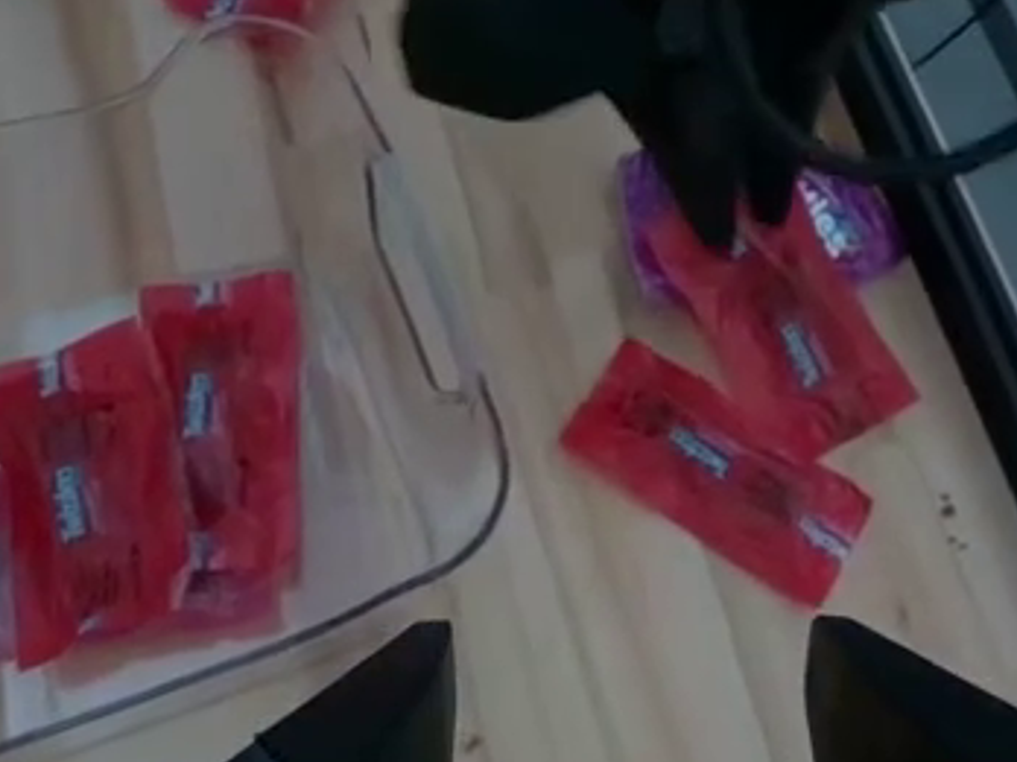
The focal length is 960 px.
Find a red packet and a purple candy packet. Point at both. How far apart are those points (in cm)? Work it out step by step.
Red packet: pixel (659, 430), depth ≈ 35.2 cm
Purple candy packet: pixel (846, 208), depth ≈ 38.8 cm
Offset in the image plane ≈ 12.4 cm
Depth offset = 38.8 - 35.2 = 3.6 cm
Distance = sqrt(offset in the image plane^2 + depth offset^2) = sqrt(12.4^2 + 3.6^2) = 12.9 cm
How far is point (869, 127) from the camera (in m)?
0.411
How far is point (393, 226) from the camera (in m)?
0.367
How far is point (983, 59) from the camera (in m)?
1.664
